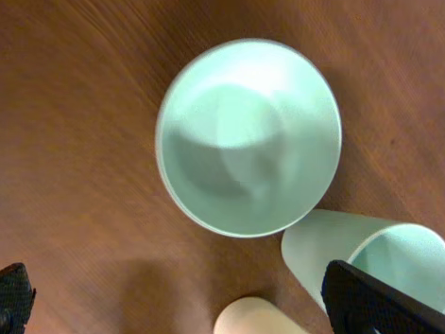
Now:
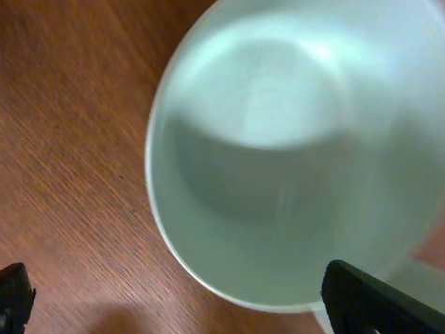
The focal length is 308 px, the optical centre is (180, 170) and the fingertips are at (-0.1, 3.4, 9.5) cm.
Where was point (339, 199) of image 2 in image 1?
[286, 175]
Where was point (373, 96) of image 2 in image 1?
[294, 112]
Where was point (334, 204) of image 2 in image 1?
[283, 179]
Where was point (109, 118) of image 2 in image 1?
[135, 137]
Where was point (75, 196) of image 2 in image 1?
[117, 186]
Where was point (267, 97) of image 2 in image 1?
[230, 118]
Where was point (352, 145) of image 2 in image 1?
[290, 141]
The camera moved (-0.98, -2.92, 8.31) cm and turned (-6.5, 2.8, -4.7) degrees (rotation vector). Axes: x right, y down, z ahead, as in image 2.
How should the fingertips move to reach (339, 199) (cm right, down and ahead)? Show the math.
Match in image 1: (286, 175)
Lens distortion: small
Corrected for the turn = (286, 175) rotated by (6.5, -2.8, 4.7) degrees = (270, 148)
Disparity in x = 270 - 339 = -69 px
Pixels from centre = 270 - 180 = 90 px
Depth = (focal length · move right - pixels from centre · move ahead) / disparity = (308 · (-0.98) - 90 · 8.31) / (-69) = (-301.84 - 747.9) / (-69) = -1049.74 / (-69) = 15.2 cm
Right of the camera = (x - centre x) · depth / focal length = (339 - 180) · 15.2 / 308 = 7.8 cm
Down from the camera = (y - centre y) · depth / focal length = (199 - 170) · 15.2 / 308 = 1.4 cm
From the fingertips = (right, down, depth) - fingertips = (7.8, 1.4, 15.2) - (-0.1, 3.4, 9.5) = (7.9, -2.0, 5.7) cm
Is that point where the fingertips would close? no
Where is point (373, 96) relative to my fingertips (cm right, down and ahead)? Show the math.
Match in image 1: (294, 112)
Lens distortion: small
Corrected for the turn = (294, 112) rotated by (6.5, -2.8, 4.7) degrees = (286, 85)
Disparity in x = 286 - 373 = -87 px
Pixels from centre = 286 - 180 = 106 px
Depth = (focal length · move right - pixels from centre · move ahead) / disparity = (308 · (-0.98) - 106 · 8.31) / (-87) = (-301.84 - 880.86) / (-87) = -1182.7 / (-87) = 13.6 cm
Right of the camera = (x - centre x) · depth / focal length = (373 - 180) · 13.6 / 308 = 8.5 cm
Down from the camera = (y - centre y) · depth / focal length = (96 - 170) · 13.6 / 308 = -3.3 cm
From the fingertips = (right, down, depth) - fingertips = (8.5, -3.3, 13.6) - (-0.1, 3.4, 9.5) = (8.6, -6.7, 4.1) cm
Is that point where the fingertips would close? no
